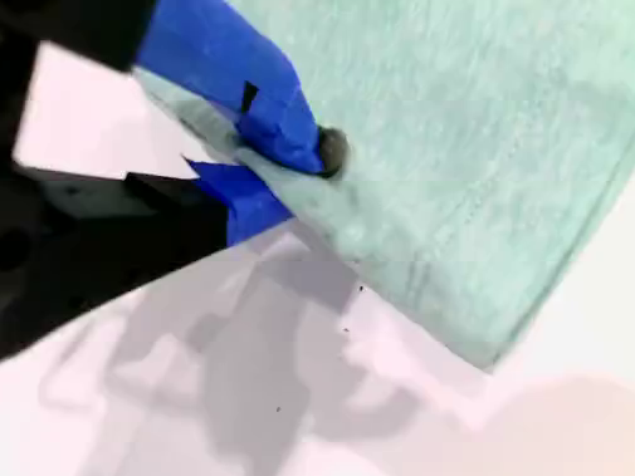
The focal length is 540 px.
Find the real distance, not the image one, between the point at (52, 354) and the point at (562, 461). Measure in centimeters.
I get 14.4 cm.
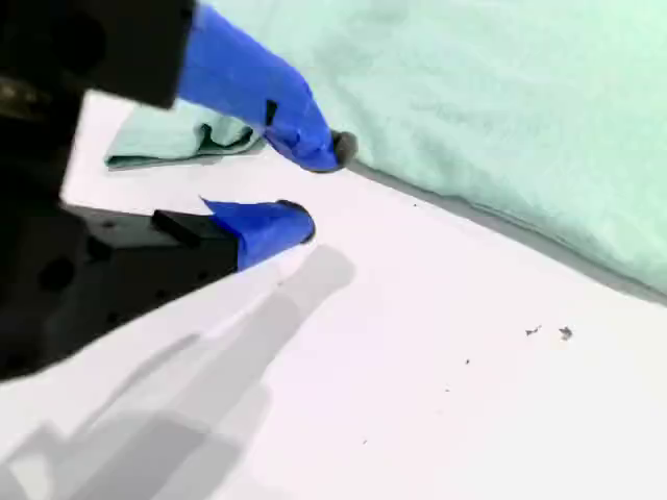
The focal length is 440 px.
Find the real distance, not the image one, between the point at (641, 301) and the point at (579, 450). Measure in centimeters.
I get 4.8 cm.
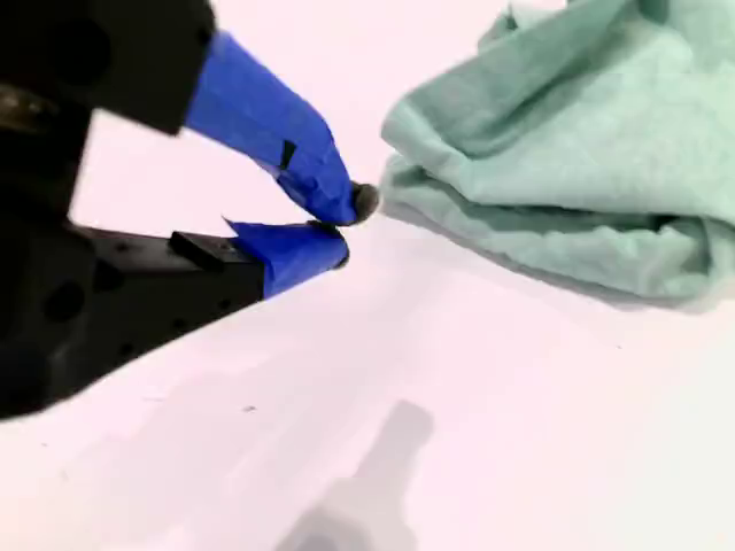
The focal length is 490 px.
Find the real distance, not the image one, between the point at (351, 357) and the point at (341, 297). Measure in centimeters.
I get 3.6 cm.
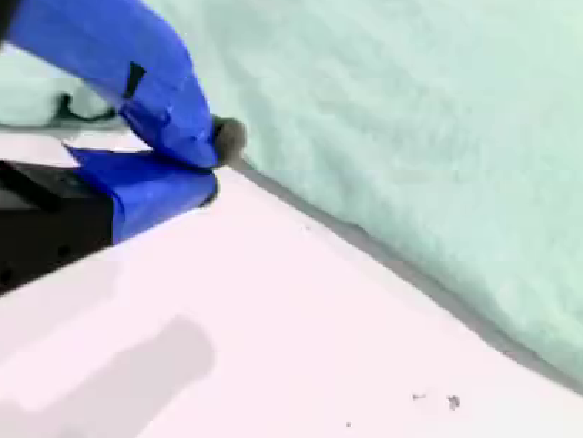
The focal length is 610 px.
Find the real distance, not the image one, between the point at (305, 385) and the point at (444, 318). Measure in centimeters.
I get 4.1 cm.
